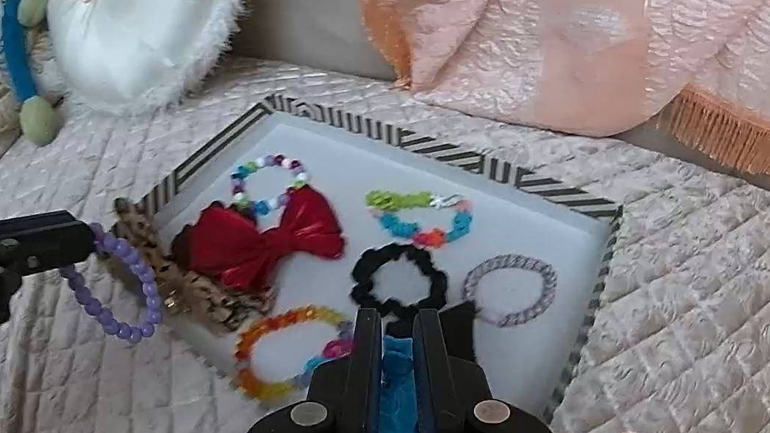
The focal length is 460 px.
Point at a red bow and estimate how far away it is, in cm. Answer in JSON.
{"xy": [232, 252], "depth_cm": 29.9}
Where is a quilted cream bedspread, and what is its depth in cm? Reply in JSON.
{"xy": [761, 338], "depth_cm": 23.1}
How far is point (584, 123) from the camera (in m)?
0.383
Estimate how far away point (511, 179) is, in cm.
32.8
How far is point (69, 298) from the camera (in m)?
0.316
